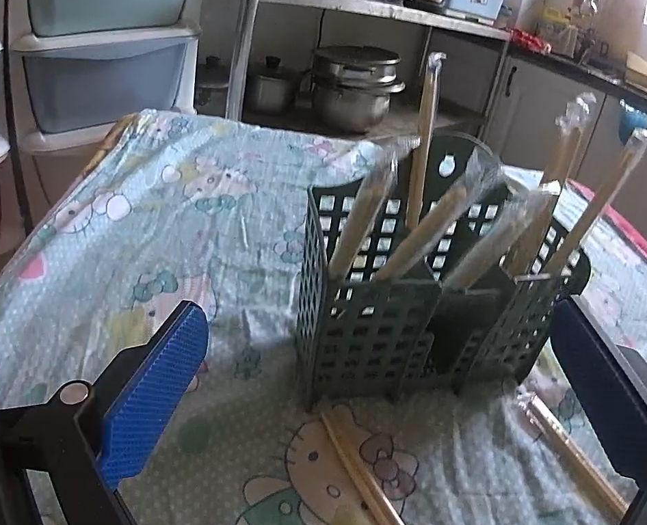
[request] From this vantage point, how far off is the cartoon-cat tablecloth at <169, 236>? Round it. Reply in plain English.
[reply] Maybe 37 cm.
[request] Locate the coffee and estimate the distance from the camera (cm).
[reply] I don't see the coffee anywhere in the frame.
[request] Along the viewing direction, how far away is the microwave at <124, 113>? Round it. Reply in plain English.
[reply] I don't see any microwave in this image.
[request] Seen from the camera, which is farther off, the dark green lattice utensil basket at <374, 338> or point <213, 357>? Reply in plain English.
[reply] Probably point <213, 357>.
